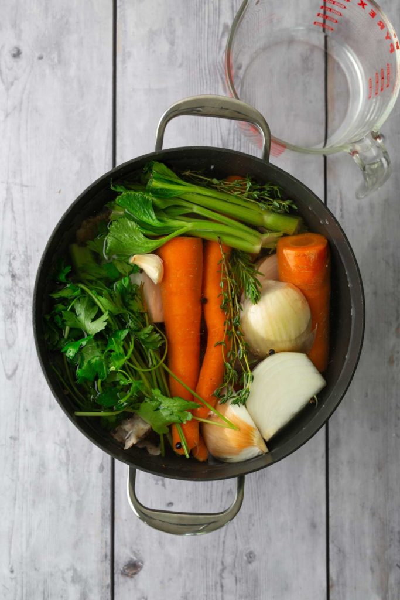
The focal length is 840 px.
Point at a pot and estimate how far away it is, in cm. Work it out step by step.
Pixel: (339, 311)
Edge pixels: (209, 530), (225, 98)
Size in pixels = sqrt((225 - 209)**2 + (530 - 98)**2) = 432 px
True size ~ 33.6 cm
Depth = focal length * true size / size in pixels = 840 * 33.6 / 432 = 65.3 cm
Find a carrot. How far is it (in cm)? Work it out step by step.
Pixel: (183, 323)
Edge pixels: (183, 236), (183, 452)
Size in pixels = 452 - 236 = 216 px
True size ~ 17.5 cm
Depth = focal length * true size / size in pixels = 840 * 17.5 / 216 = 68.1 cm
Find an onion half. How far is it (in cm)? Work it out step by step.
Pixel: (277, 320)
Edge pixels: (266, 355), (282, 282)
Size in pixels = sqrt((282 - 266)**2 + (355 - 282)**2) = 75 px
True size ~ 6.0 cm
Depth = focal length * true size / size in pixels = 840 * 6.0 / 75 = 67.2 cm
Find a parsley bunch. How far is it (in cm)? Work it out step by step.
Pixel: (109, 344)
Edge pixels: (70, 248), (161, 448)
Size in pixels = sqrt((161 - 70)**2 + (448 - 248)**2) = 220 px
True size ~ 17.0 cm
Depth = focal length * true size / size in pixels = 840 * 17.0 / 220 = 64.9 cm
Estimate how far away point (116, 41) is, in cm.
74.2
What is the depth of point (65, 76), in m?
0.740
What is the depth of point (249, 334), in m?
0.675
